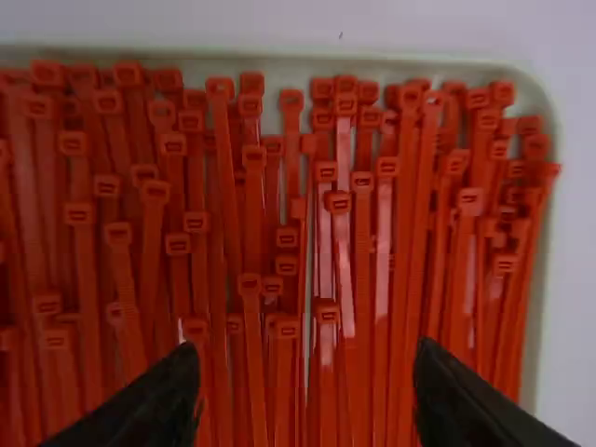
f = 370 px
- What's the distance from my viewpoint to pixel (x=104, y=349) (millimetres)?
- 144 millimetres
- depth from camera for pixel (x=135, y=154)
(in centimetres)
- 13.7 centimetres
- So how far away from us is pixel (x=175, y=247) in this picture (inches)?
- 5.5 inches
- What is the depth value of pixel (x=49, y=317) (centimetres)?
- 13.6 centimetres
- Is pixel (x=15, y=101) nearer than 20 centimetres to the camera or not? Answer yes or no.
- yes
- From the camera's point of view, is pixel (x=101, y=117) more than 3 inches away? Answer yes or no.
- yes
